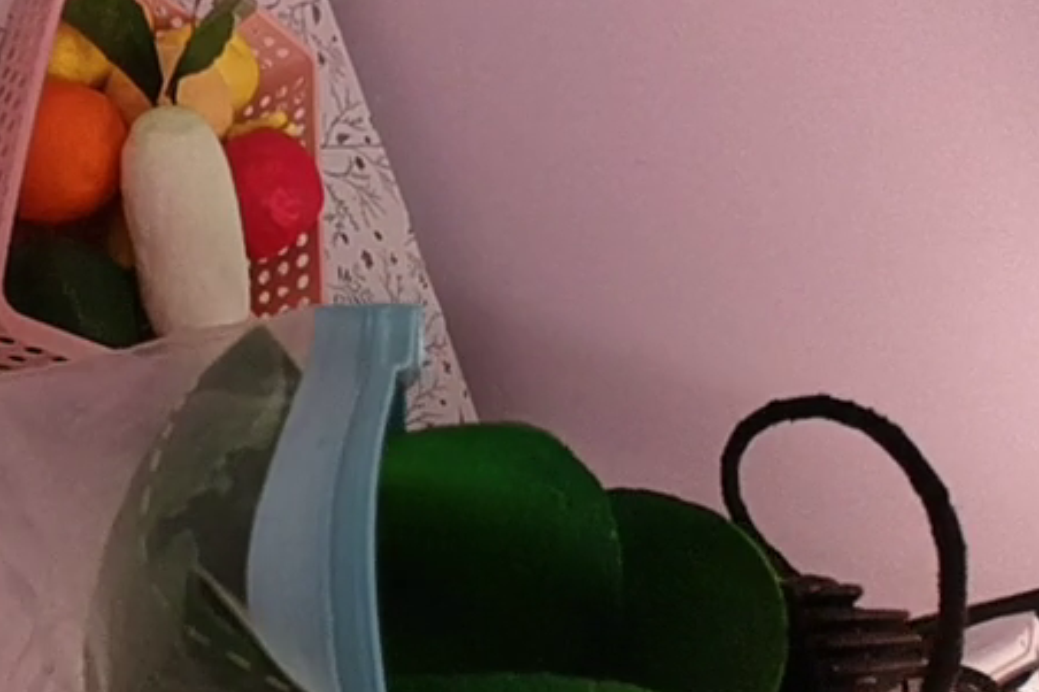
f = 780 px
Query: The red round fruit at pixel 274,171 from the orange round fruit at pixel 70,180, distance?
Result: 120 mm.
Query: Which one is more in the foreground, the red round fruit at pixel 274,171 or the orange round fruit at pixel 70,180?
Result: The orange round fruit.
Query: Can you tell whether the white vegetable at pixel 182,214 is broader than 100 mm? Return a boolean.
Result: False
